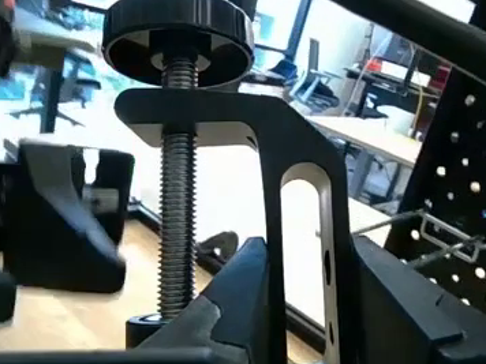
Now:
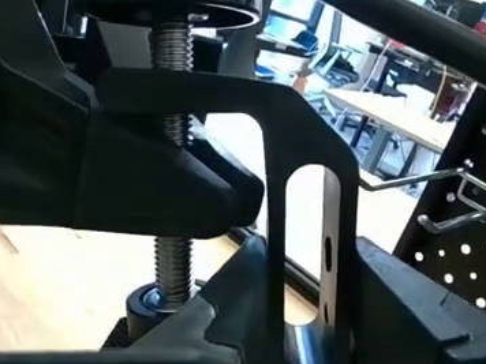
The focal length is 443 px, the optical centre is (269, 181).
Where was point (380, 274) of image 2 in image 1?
on the gripper
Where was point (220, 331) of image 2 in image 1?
on the gripper
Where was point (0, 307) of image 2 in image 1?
out of view
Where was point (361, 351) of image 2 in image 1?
on the gripper
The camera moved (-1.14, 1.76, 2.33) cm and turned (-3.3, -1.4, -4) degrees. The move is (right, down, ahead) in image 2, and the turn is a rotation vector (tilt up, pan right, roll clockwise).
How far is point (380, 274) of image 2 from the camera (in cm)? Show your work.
In image 1: it moves with the camera, so can't triangulate
Depth by eye ≈ 8.2 cm
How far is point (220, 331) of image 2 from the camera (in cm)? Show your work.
In image 1: it moves with the camera, so can't triangulate
Depth by eye ≈ 6.2 cm
